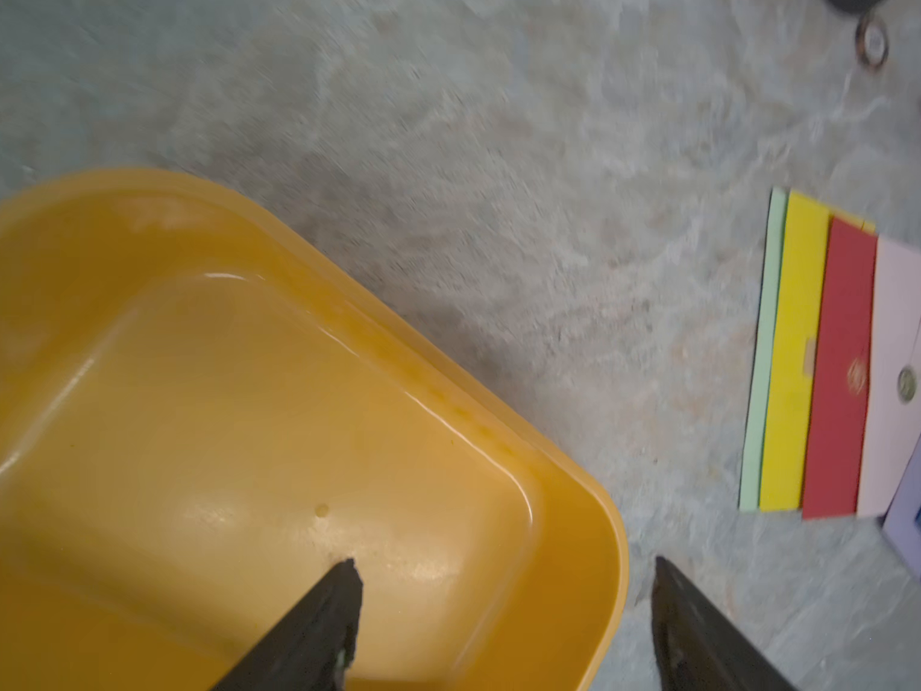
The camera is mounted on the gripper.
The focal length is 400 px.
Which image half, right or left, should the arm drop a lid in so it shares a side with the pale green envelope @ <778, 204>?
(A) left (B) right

(B) right

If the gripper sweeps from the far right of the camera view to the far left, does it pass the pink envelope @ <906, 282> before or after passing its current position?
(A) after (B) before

(B) before

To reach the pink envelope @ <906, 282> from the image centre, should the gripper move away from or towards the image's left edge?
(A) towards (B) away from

(B) away from

